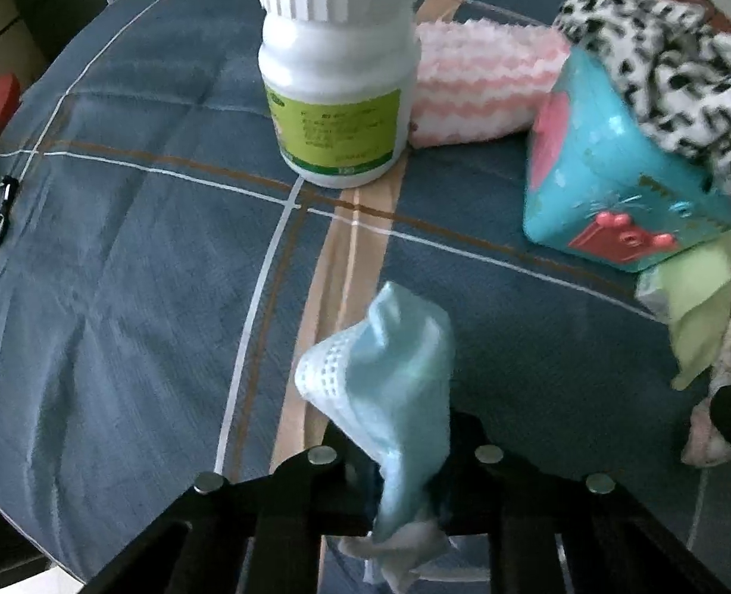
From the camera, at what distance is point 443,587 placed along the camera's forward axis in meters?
0.107

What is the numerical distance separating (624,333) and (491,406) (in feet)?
0.244

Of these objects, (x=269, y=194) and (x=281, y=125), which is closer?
(x=281, y=125)

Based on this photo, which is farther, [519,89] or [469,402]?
[519,89]

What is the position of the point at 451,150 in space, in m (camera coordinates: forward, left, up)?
(0.161, -0.040, 0.070)

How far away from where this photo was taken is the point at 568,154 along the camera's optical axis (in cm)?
10.4

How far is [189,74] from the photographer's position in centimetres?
17.2

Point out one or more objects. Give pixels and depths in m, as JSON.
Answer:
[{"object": "pink striped towel roll", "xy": [483, 91], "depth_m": 0.155}, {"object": "white pill bottle", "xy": [340, 61], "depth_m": 0.091}, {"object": "light blue face mask", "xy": [393, 377], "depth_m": 0.075}]

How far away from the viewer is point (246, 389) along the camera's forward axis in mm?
129

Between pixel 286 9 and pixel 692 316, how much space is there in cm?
18.0

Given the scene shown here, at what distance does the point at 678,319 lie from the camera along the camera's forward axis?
102 mm

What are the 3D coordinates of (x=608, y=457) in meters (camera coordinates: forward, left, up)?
(0.120, -0.102, -0.070)

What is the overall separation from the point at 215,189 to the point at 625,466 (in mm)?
224

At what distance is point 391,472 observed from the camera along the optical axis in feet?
0.236

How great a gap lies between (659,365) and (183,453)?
21.4cm

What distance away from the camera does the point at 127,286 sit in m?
0.139

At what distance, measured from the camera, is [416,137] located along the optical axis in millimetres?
152

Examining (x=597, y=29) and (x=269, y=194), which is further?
(x=269, y=194)
